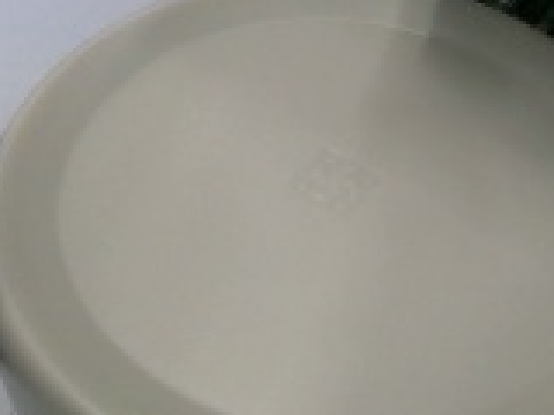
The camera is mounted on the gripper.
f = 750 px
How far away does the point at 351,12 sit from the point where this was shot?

I'd say 9.5 cm.

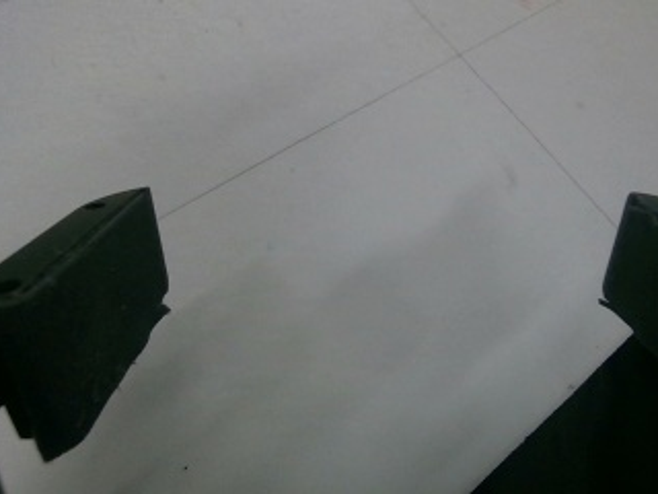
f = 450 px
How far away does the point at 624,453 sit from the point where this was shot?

I'd say 9.7 cm.

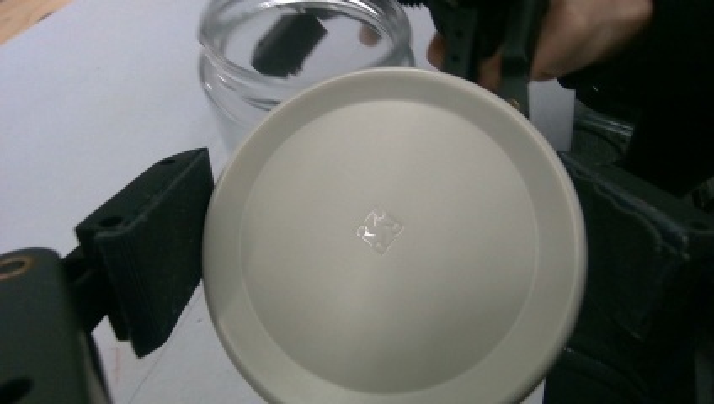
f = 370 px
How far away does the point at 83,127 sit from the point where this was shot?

I'd say 28.5 cm.

